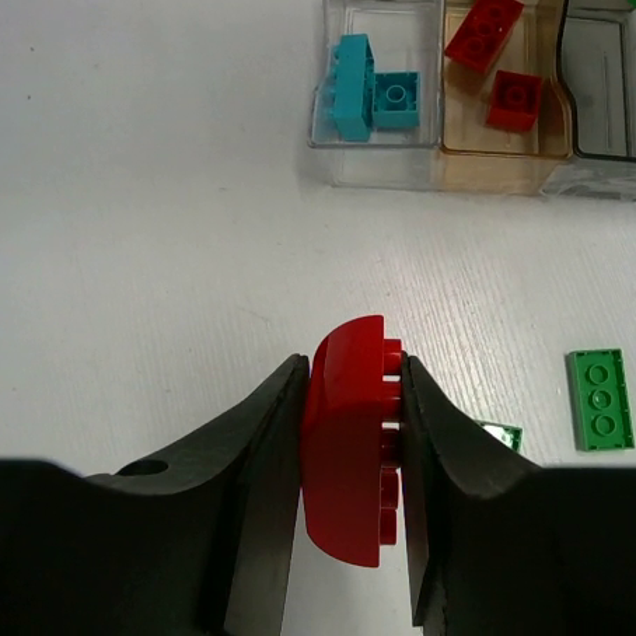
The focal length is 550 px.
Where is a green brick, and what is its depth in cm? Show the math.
Location: (597, 383)
Edges: (593, 350), (606, 449)
Span in pixels = √((606 - 593)² + (449 - 350)²) = 100 px
Real span ≈ 6.3 cm
Distance = focal length · real span / span in pixels = 550 · 6.3 / 100 = 34.6 cm
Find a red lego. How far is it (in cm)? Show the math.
Location: (477, 46)
Edges: (463, 20), (505, 41)
Span in pixels = √((505 - 463)² + (41 - 20)²) = 47 px
Real span ≈ 3.4 cm
Distance = focal length · real span / span in pixels = 550 · 3.4 / 47 = 39.8 cm
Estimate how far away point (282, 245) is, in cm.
38.1
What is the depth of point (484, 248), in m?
0.381
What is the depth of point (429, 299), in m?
0.374
